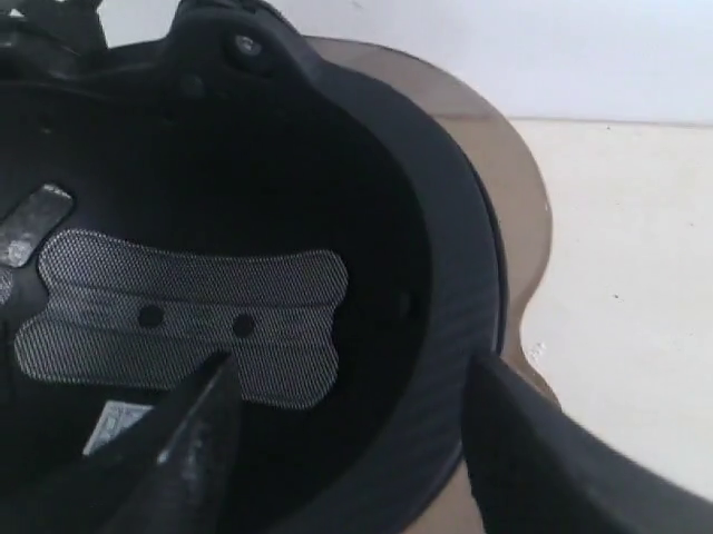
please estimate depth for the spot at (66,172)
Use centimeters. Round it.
27 centimeters, roughly.
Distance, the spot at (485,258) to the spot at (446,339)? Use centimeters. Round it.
Somewhere around 3 centimeters.
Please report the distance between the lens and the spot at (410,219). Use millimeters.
The camera is 206 millimeters from the spot at (410,219).
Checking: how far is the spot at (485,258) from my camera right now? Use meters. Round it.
I'd estimate 0.19 meters.
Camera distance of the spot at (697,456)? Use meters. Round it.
Close to 0.25 meters.
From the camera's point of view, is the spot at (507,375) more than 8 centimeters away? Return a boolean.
true
